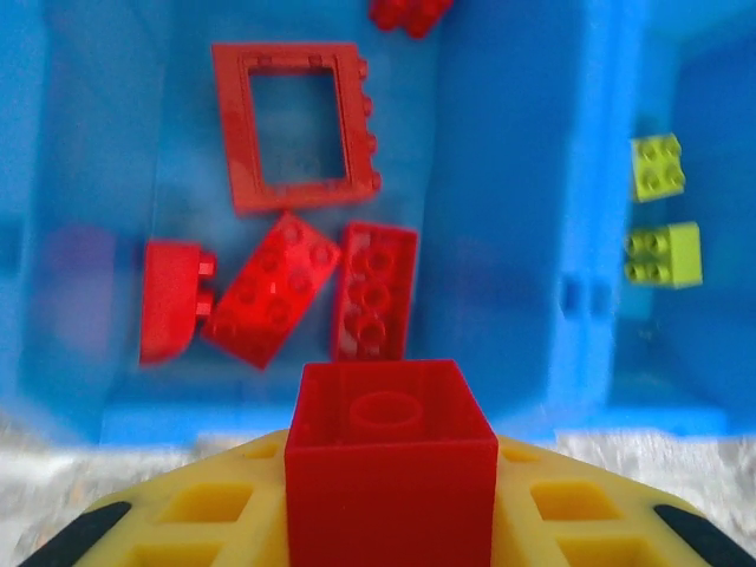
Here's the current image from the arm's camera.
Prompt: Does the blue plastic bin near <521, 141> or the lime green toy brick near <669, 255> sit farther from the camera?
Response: the lime green toy brick

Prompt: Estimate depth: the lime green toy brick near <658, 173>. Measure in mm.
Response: approximately 250 mm

